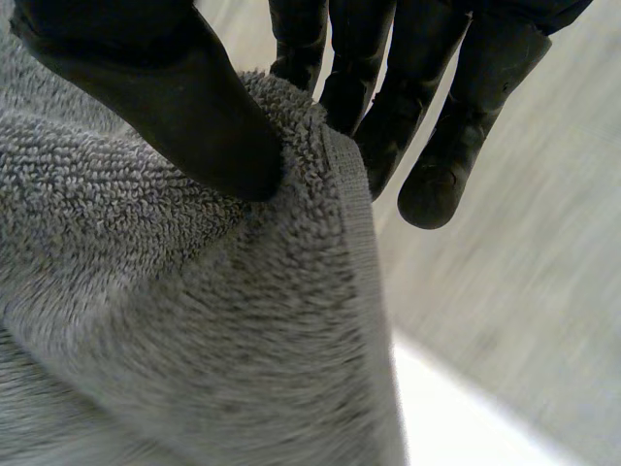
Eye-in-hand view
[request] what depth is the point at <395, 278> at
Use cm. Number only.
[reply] 57.1
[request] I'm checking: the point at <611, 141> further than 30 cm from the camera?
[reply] Yes.
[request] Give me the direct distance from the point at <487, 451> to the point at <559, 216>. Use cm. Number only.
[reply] 28.7
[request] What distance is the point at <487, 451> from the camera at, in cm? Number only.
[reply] 40.9
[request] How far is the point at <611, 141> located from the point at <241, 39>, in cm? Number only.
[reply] 61.7
